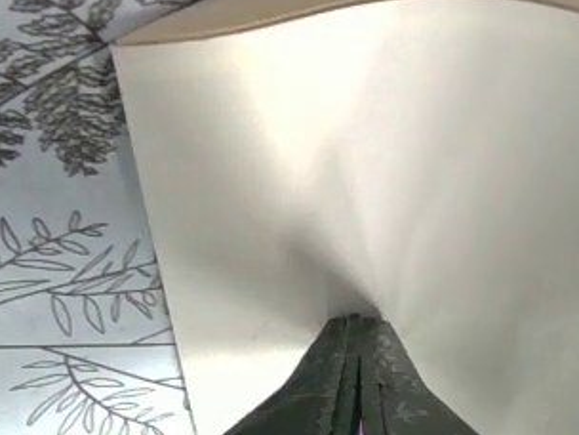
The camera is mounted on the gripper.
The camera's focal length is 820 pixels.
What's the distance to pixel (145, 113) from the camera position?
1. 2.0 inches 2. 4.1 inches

2.

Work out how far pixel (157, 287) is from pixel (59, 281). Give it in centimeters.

1.7 centimeters

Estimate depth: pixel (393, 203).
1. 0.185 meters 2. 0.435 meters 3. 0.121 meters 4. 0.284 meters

3.

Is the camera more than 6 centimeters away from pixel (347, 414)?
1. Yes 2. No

1.

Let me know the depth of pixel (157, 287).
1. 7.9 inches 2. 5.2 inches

2.

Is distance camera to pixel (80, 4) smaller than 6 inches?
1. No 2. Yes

2.

